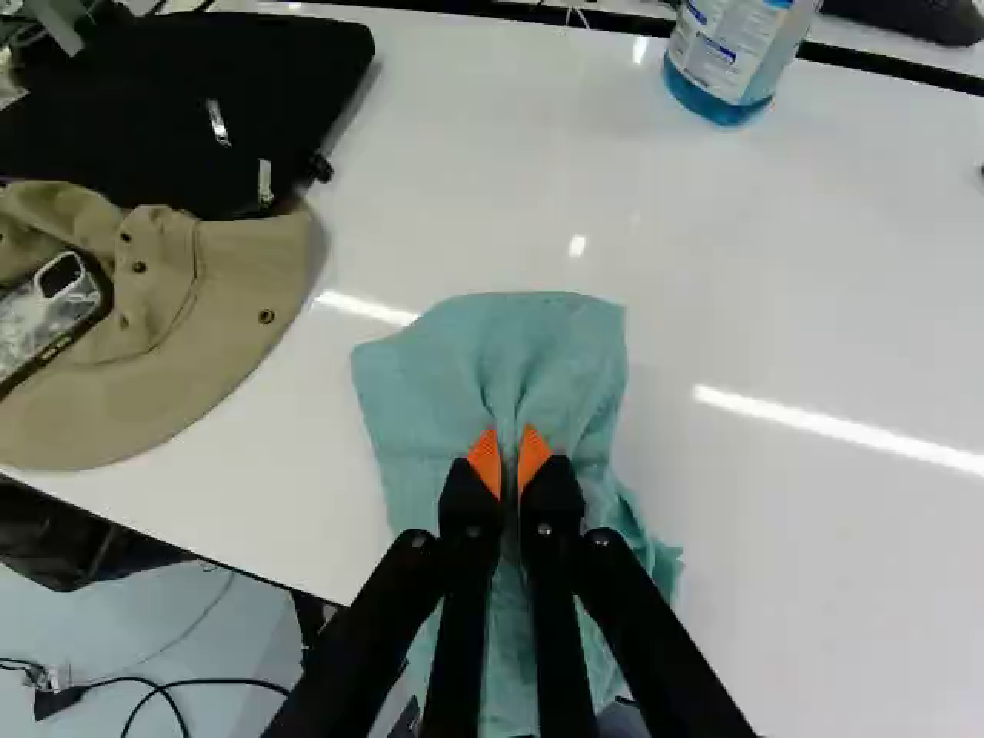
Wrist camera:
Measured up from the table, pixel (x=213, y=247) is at 3 cm.
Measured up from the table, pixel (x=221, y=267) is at 2 cm.
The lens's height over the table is 25 cm.
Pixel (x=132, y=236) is 4 cm above the table.
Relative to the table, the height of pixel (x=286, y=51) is 4 cm.
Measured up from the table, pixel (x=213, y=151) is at 4 cm.
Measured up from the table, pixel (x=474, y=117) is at 0 cm.
